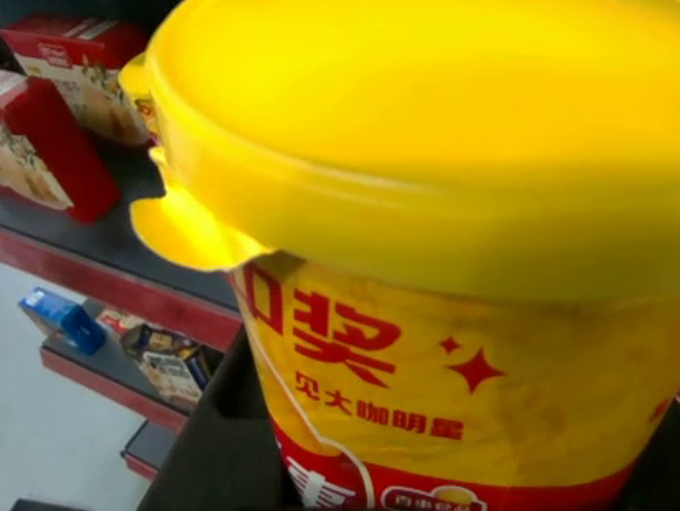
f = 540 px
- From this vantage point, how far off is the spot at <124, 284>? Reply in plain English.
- Approximately 22.1 inches.
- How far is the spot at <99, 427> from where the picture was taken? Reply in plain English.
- It's 64.8 inches away.
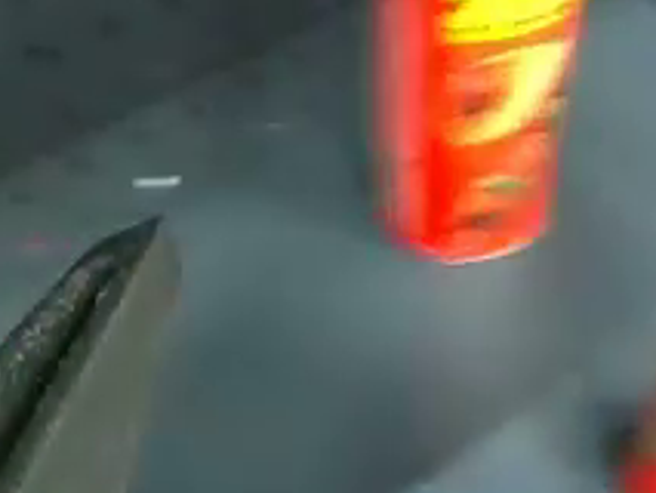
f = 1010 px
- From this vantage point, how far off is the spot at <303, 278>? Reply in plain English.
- Approximately 15.2 inches.
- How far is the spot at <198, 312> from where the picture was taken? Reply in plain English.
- It's 15.0 inches away.
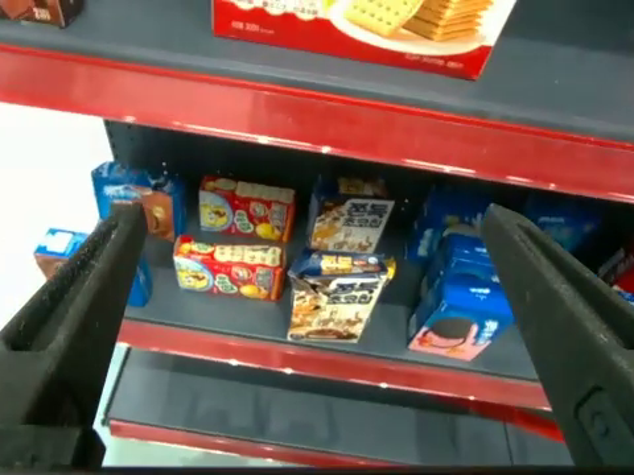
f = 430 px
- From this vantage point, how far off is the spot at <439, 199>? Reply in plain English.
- Approximately 25.6 inches.
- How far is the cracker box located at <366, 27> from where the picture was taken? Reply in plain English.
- It's 11.1 inches away.
